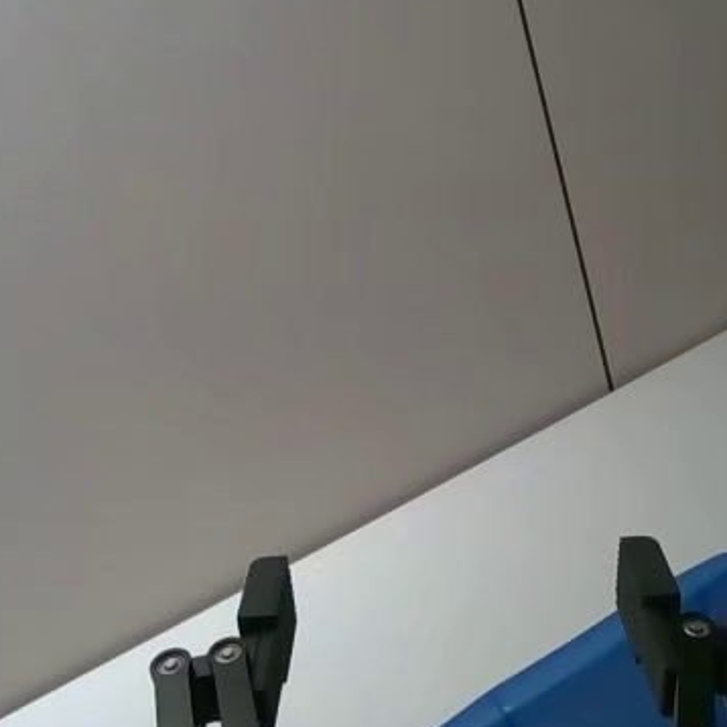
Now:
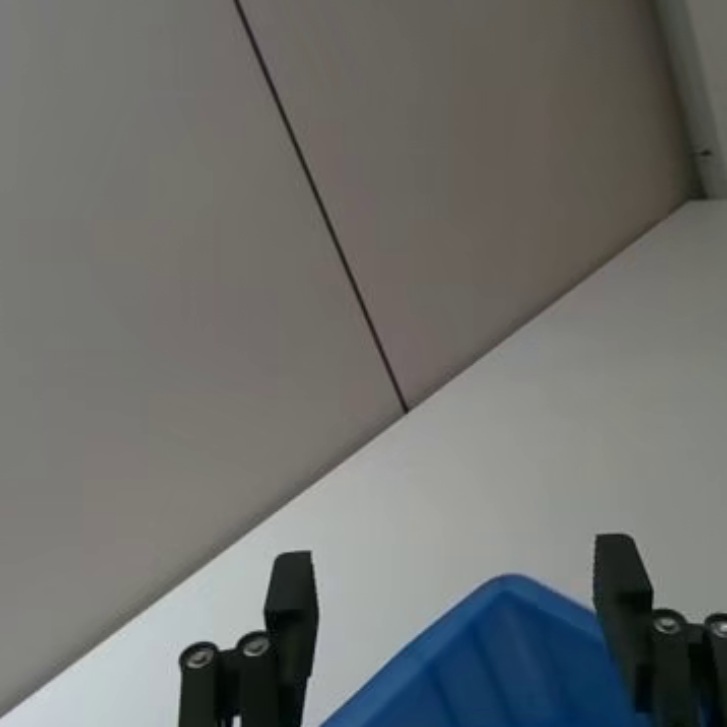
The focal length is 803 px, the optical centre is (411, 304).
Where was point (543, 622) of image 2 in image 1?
out of view
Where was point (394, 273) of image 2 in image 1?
[621, 255]
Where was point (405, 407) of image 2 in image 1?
[611, 385]
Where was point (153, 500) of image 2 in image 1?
[380, 432]
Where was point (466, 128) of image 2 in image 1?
[710, 121]
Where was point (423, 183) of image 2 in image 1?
[661, 171]
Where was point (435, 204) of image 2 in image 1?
[669, 192]
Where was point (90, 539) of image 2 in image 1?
[325, 456]
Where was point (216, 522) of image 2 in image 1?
[429, 462]
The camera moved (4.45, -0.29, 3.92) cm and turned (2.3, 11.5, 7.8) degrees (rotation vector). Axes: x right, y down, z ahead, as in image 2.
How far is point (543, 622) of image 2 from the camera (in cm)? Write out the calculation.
In image 1: out of view, so can't triangulate
Estimated depth ≈ 29.8 cm
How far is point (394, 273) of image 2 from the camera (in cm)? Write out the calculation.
In image 1: (621, 255)
Lens distortion: small
With the camera's turn undone = (621, 255) rotated by (-2.3, -11.5, -7.8) degrees = (449, 272)
Shift in x = 449 - 394 = 55 px
Pixels from centre = 449 - 411 = 38 px
Depth = (focal length · move right - pixels from centre · move ahead) / shift = (803 · 4.45 - 38 · 3.92) / 55 = (3573.35 - 148.96) / 55 = 3424.39 / 55 = 62.3 cm
